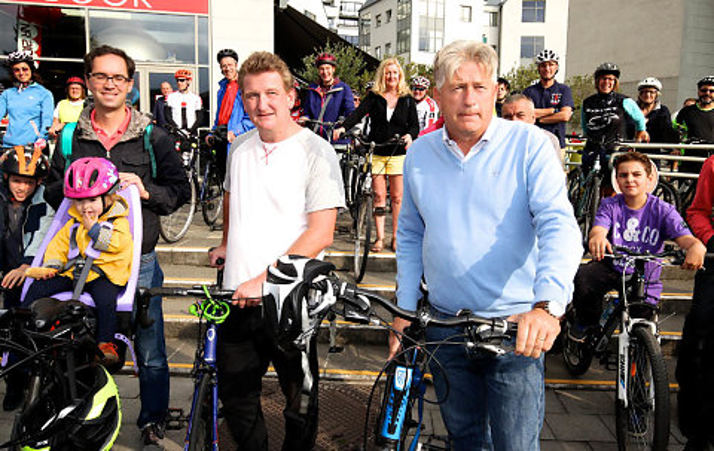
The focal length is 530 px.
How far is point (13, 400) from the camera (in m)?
3.746
